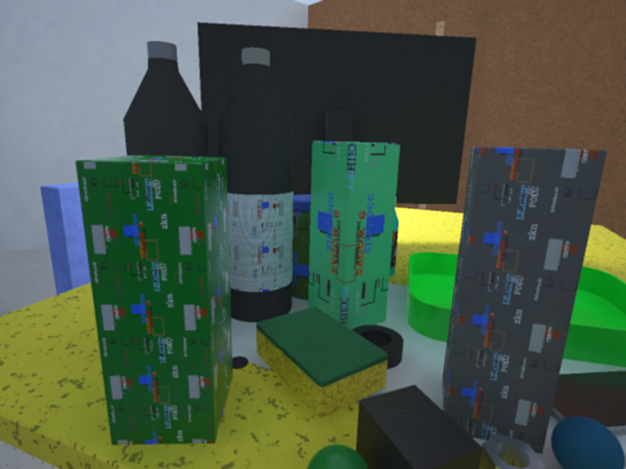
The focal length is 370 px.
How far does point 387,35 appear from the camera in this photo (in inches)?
30.61

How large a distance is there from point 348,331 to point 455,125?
0.649 m

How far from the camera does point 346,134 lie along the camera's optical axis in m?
0.793

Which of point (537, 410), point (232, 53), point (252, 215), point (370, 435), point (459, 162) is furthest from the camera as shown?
point (459, 162)

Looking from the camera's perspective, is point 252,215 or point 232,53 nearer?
point 252,215

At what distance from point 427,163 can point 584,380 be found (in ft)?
1.939

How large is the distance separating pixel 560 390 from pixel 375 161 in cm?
27.1

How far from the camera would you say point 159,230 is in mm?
229

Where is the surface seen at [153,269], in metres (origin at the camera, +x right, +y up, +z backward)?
(-0.101, -0.022, -0.235)

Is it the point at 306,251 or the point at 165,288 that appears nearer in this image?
the point at 165,288

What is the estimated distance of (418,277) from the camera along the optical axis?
609 millimetres

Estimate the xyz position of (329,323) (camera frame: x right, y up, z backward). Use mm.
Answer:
(16, -91, -377)

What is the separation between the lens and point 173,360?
0.824 feet

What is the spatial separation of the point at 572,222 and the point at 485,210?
1.96 inches

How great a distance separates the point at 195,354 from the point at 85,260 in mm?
1542

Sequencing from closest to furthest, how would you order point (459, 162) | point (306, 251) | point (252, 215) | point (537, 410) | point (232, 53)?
point (537, 410)
point (252, 215)
point (306, 251)
point (232, 53)
point (459, 162)

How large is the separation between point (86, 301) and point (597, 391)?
22.75 inches

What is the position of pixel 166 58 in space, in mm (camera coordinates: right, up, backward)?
(-154, 186, -391)

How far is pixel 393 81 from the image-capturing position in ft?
2.628

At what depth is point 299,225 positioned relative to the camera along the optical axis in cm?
48.7

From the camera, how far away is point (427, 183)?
863mm

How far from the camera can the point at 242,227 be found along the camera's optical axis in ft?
1.384

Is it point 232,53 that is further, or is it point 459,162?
point 459,162
